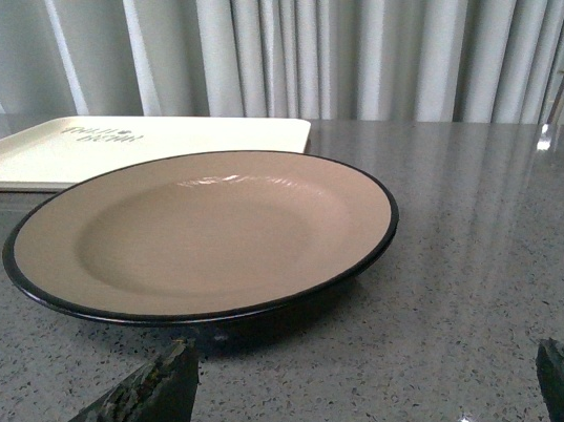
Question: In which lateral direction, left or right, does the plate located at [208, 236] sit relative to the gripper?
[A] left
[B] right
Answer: [A] left

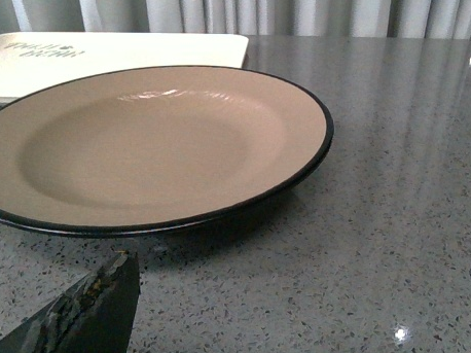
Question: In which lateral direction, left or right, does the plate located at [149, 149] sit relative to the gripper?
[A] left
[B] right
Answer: [A] left

